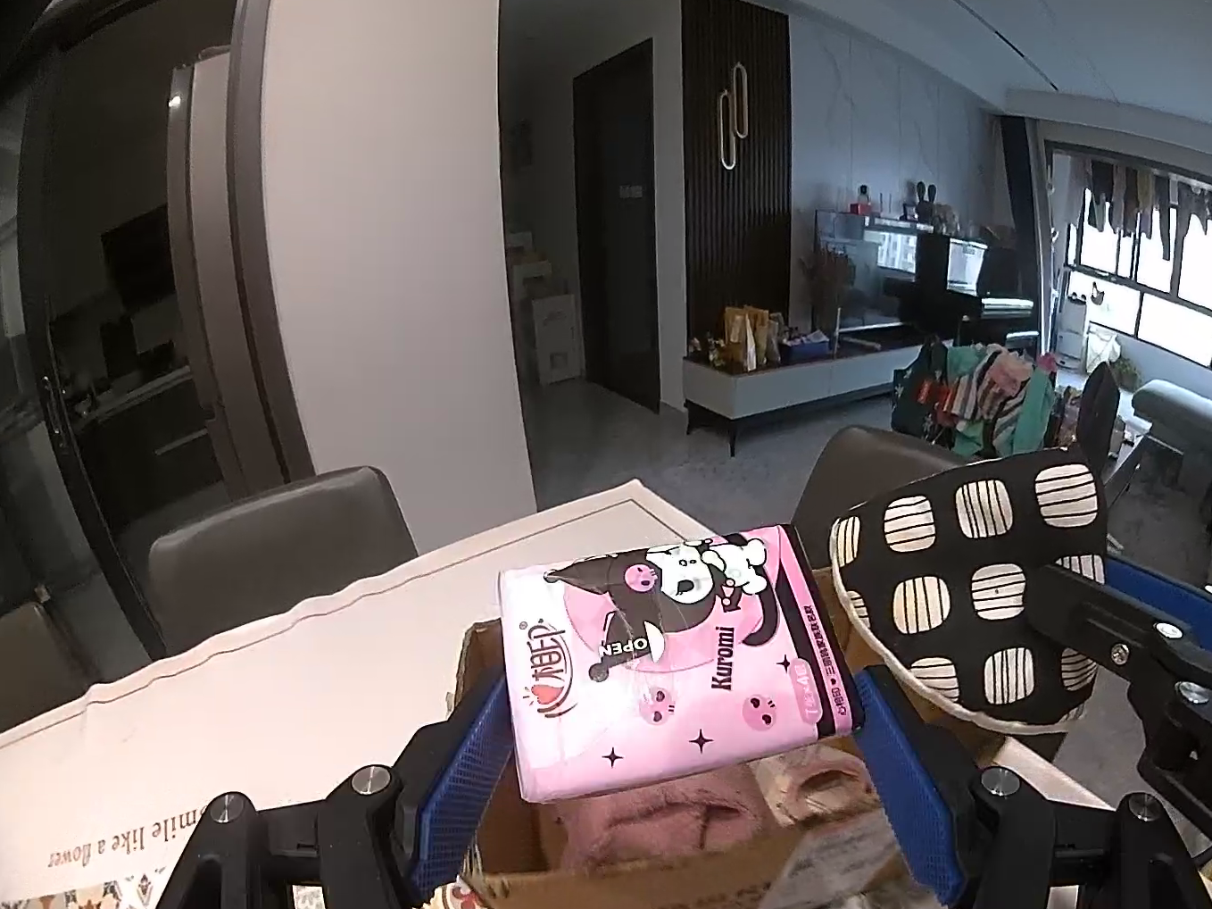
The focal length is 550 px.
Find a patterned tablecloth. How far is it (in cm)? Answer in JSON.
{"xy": [244, 708], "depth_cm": 37.5}
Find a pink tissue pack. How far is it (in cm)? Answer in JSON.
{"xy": [664, 664], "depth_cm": 10.6}
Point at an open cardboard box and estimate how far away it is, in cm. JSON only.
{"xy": [654, 905], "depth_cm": 19.0}
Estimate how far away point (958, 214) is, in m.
3.246
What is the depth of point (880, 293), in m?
3.044
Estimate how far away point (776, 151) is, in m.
2.250
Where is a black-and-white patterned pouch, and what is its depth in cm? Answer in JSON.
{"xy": [967, 602], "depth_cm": 13.6}
